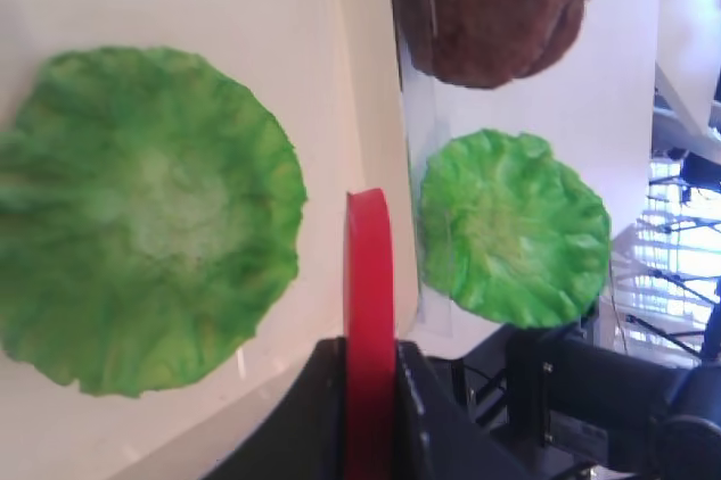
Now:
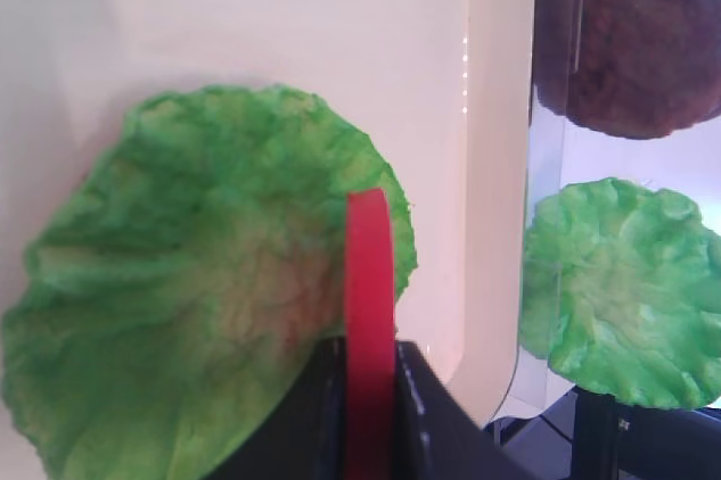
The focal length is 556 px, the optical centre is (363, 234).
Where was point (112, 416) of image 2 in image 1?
[52, 312]
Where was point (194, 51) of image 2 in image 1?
[97, 29]
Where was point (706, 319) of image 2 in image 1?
[569, 241]
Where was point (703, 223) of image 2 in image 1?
[554, 157]
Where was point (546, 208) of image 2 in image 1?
[437, 162]
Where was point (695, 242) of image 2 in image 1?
[551, 175]
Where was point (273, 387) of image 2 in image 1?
[192, 299]
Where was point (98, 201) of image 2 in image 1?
[24, 135]
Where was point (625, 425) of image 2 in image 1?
[549, 368]
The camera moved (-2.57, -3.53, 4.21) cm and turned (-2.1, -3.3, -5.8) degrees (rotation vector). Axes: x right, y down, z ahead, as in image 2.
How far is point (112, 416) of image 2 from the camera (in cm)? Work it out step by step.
Match in image 1: (52, 312)
Lens distortion: small
Without the rotation = (52, 312) rotated by (2.1, 3.3, 5.8) degrees = (89, 260)
Disparity in y = 260 − 416 = -156 px
Pixels from centre = 260 − 234 = 26 px
Depth = (focal length × move down − pixels from centre × move ahead) ÷ disparity = (556 × (-3.53) − 26 × 4.21) ÷ (-156) = (-1962.68 − 109.46) ÷ (-156) = -2072.14 ÷ (-156) = 13.3 cm
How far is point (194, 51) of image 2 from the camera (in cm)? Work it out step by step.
Match in image 1: (97, 29)
Lens distortion: small
Without the rotation = (97, 29) rotated by (2.1, 3.3, 5.8) degrees = (154, -13)
Disparity in y = -13 − 51 = -64 px
Pixels from centre = -13 − 234 = -247 px
Depth = (focal length × move down − pixels from centre × move ahead) ÷ disparity = (556 × (-3.53) − (-247) × 4.21) ÷ (-64) = (-1962.68 − (-1039.87)) ÷ (-64) = -922.81 ÷ (-64) = 14.4 cm
